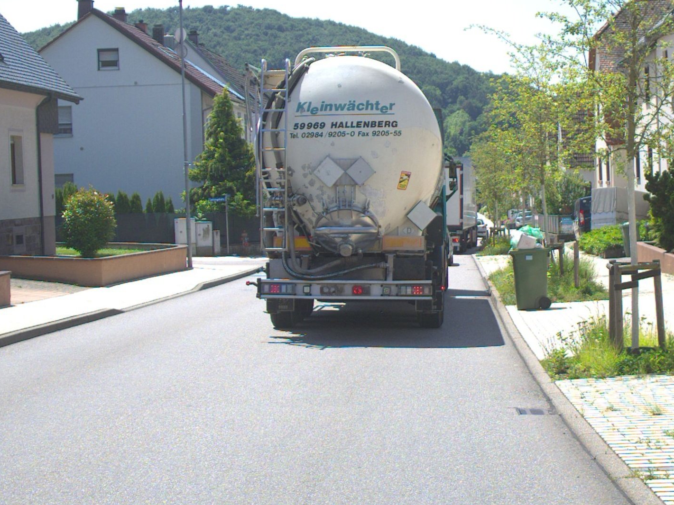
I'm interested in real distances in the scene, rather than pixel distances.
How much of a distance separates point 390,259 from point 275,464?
36.7 ft

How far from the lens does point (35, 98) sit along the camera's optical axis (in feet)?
142

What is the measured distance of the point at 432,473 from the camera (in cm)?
1012

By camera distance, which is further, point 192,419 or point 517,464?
point 192,419

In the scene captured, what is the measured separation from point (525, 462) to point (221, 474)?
199cm

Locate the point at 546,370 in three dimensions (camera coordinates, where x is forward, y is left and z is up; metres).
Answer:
(17.04, -2.20, -1.23)

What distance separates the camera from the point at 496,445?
11.4 metres

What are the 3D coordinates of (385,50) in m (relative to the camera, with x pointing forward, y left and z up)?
(21.54, -0.64, 2.66)

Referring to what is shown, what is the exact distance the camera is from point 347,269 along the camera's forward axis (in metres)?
21.3

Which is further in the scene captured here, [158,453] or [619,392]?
[619,392]

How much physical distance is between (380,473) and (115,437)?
109 inches

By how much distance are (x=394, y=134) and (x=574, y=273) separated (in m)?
11.0

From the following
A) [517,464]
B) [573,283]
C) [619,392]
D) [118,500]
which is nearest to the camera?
[118,500]

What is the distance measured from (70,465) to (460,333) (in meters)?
12.9

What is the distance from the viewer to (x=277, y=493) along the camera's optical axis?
9.33m

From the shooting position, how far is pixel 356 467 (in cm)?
1026

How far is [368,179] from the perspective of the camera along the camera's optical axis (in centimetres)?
2082

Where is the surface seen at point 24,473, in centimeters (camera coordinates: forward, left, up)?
(1017, 196, -138)

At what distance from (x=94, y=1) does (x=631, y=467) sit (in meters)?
63.8

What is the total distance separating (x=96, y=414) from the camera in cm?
1341

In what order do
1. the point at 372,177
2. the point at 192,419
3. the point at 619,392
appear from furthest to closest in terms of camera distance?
the point at 372,177 → the point at 619,392 → the point at 192,419

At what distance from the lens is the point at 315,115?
21.0 m
